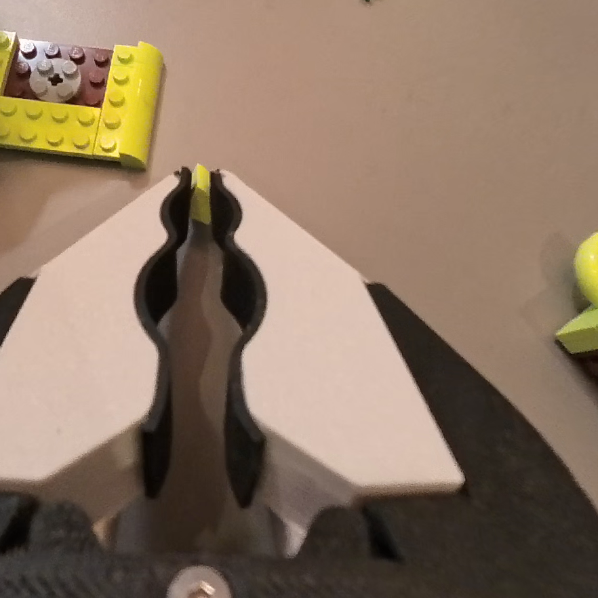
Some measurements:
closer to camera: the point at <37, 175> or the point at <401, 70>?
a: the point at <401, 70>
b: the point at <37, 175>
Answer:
b
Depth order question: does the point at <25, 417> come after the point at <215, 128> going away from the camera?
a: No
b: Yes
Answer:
a
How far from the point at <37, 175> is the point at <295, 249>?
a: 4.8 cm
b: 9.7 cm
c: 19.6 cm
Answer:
b
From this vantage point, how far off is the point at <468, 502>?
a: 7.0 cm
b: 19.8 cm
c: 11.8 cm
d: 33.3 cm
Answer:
a
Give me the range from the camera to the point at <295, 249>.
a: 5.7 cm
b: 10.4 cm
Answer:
b
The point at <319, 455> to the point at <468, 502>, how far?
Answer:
1.7 cm
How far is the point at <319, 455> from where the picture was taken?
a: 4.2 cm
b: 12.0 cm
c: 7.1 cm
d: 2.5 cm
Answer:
c
